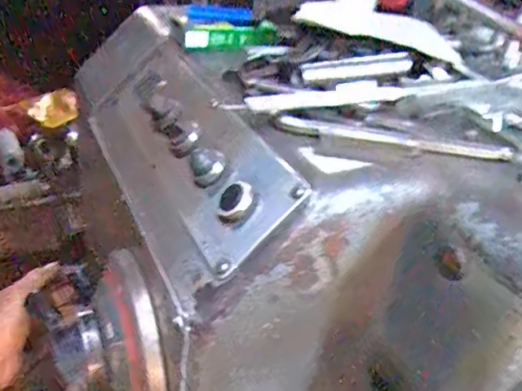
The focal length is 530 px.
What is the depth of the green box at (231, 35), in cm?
54.9
